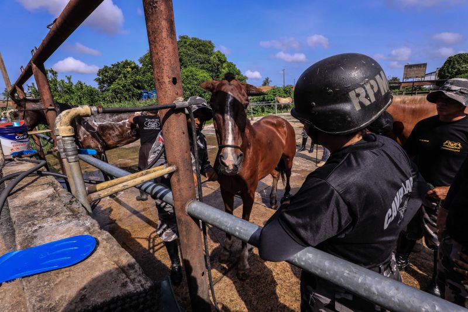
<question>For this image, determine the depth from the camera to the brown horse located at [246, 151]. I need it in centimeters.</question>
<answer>The depth is 273 cm.</answer>
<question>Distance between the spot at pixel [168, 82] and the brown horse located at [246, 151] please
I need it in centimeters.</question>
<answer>Approximately 162 cm.</answer>
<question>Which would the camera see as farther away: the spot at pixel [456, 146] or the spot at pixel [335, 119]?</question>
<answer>The spot at pixel [456, 146] is deeper.</answer>
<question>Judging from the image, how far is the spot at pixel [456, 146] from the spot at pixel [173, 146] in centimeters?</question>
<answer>Roughly 248 cm in a straight line.</answer>
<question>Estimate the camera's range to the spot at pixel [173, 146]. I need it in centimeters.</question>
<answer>130 cm, roughly.</answer>
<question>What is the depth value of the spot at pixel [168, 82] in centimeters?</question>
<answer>Around 120 cm.</answer>
